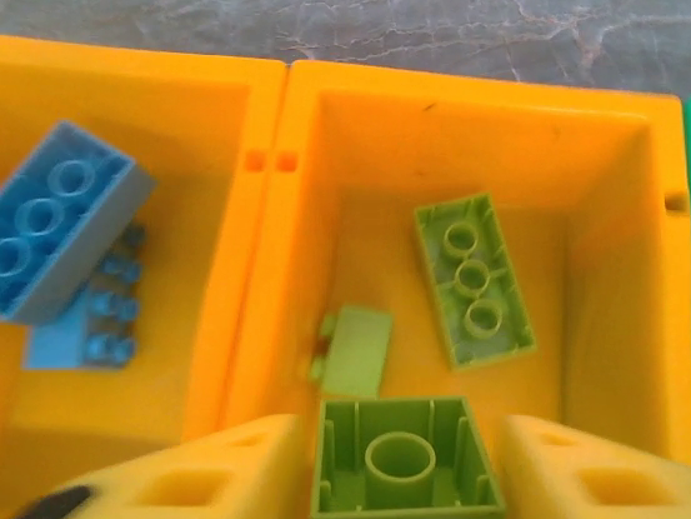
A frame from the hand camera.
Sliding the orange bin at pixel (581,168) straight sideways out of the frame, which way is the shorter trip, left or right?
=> Right
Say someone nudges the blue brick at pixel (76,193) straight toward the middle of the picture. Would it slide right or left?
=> Right
